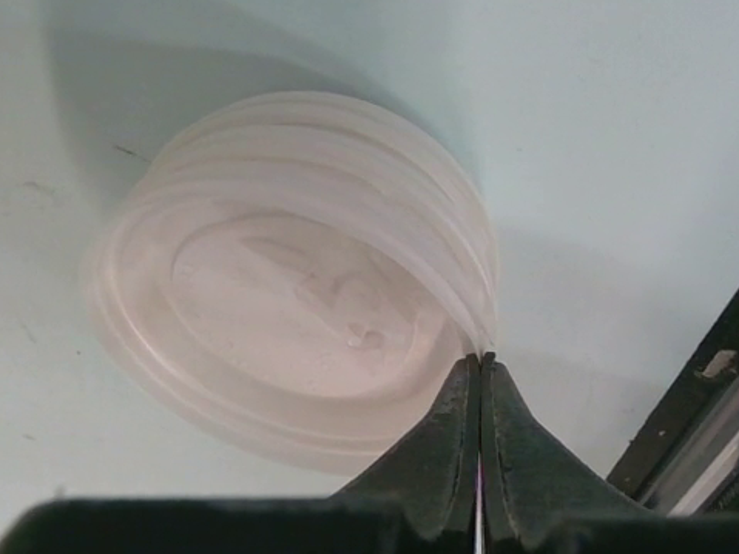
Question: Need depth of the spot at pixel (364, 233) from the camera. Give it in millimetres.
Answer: 140

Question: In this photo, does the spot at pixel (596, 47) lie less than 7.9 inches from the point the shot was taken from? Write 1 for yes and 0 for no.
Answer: 1

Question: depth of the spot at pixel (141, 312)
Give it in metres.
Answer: 0.18

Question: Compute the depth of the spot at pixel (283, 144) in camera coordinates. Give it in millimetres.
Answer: 151

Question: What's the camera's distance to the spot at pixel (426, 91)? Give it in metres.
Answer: 0.16

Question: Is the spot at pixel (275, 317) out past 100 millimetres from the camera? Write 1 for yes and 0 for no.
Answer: 1

